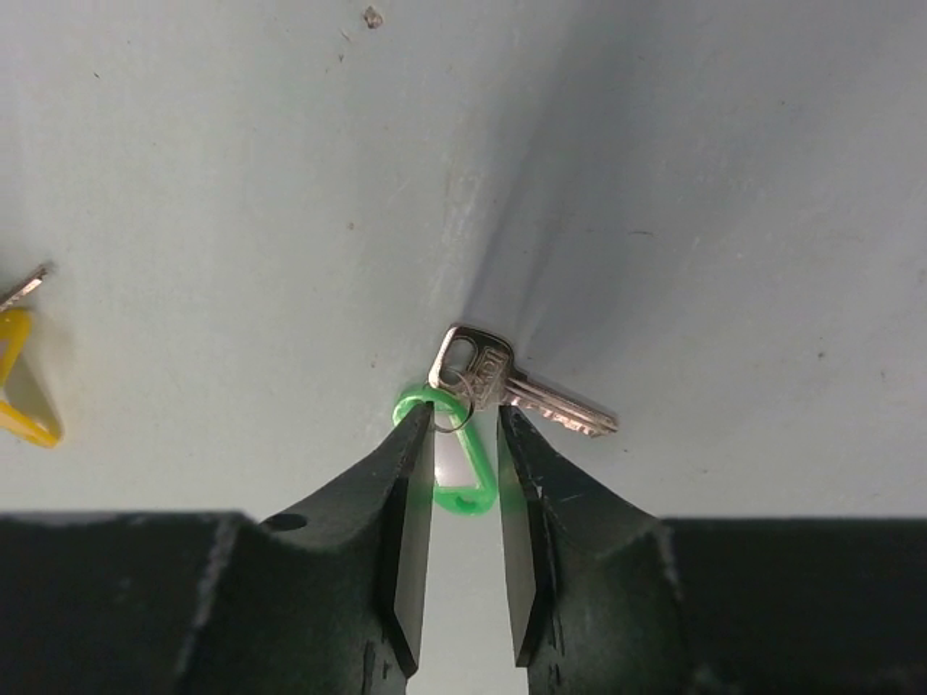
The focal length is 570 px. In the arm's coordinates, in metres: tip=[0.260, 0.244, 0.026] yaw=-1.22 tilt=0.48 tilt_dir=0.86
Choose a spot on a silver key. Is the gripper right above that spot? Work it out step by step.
Silver key: pixel (487, 377)
Where the gripper would land: (477, 389)
Error right in the image ≈ 0.003 m
Error up in the image ≈ 0.005 m
Image right, in the arm's axes = (cos(yaw), sin(yaw)) = (cos(-1.22), sin(-1.22)) = (0.344, -0.939)
Image up, in the arm's axes = (-sin(yaw), cos(yaw)) = (0.939, 0.344)
Move = error right · image right + error up · image up = 0.003 · (0.344, -0.939) + 0.005 · (0.939, 0.344) = (0.006, -0.001) m
Goal = tip + move = (0.260, 0.244) + (0.006, -0.001) = (0.266, 0.243) m
Length of the move = √(0.006² + (-0.001)²) = 0.006 m
Lined up (within 0.02 m)? 0.006 < 0.02, so yes
